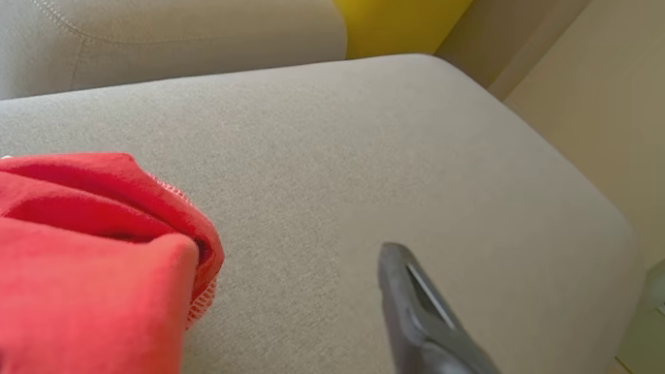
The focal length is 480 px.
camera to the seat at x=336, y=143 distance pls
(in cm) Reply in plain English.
Roughly 53.7 centimeters from the viewpoint.
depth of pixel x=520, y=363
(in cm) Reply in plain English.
The depth is 44.6 centimeters.
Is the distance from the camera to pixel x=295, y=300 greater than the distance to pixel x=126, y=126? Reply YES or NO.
NO
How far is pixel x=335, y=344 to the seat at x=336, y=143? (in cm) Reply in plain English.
It's about 24.2 centimeters.
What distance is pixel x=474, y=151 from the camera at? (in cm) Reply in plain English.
Looks like 67.6 centimeters.
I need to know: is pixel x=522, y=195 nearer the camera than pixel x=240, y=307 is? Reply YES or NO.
NO
